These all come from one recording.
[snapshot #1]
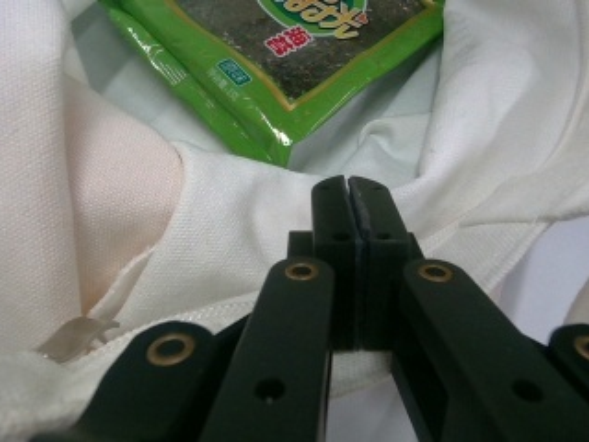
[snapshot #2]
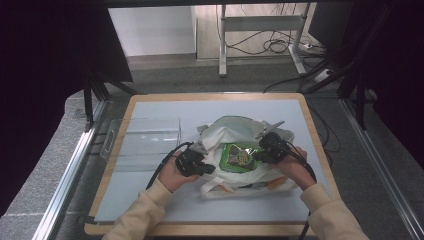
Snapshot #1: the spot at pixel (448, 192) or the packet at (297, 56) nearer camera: the spot at pixel (448, 192)
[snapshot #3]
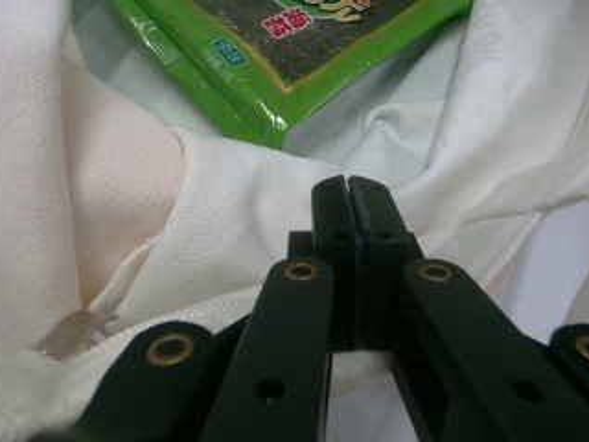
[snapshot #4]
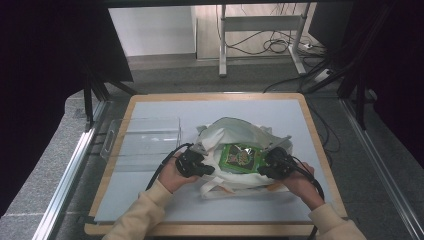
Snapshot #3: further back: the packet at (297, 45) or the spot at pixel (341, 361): the packet at (297, 45)
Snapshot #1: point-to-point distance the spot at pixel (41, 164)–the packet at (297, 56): 4 in
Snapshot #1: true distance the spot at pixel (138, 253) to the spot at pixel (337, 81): 4 in
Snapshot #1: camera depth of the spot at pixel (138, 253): 4 in
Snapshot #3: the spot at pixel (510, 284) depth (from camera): 6 in
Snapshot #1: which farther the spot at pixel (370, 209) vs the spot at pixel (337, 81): the spot at pixel (337, 81)
